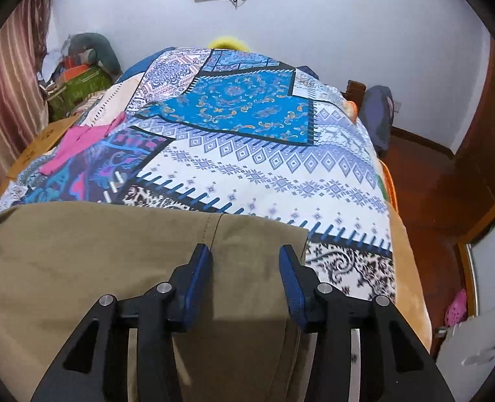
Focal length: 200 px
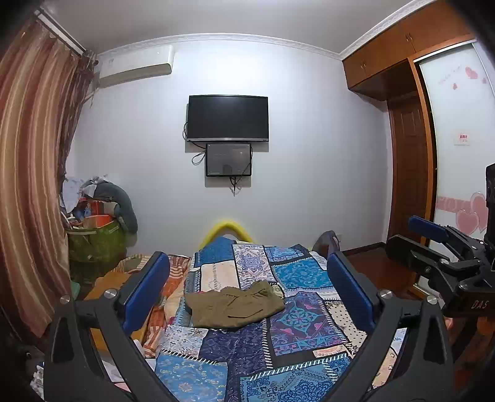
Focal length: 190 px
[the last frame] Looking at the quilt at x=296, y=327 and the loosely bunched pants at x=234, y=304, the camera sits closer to the quilt.
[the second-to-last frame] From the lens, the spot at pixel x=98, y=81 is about 102.0 centimeters away.
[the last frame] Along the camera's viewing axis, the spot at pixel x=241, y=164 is 164.1 centimeters out.
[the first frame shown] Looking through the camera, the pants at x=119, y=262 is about 9.8 centimeters away.
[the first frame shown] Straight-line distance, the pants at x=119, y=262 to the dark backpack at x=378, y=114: 134.5 centimeters.
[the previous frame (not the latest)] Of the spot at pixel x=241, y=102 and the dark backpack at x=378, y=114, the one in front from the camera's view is the spot at pixel x=241, y=102.
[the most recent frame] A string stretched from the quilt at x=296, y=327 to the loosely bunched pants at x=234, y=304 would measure 24.4 centimeters.
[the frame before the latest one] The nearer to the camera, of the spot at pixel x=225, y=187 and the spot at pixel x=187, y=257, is the spot at pixel x=187, y=257.
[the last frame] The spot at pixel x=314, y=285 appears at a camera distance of 67.7 centimeters.
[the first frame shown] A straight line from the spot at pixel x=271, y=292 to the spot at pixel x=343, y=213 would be 9.2 centimeters long.
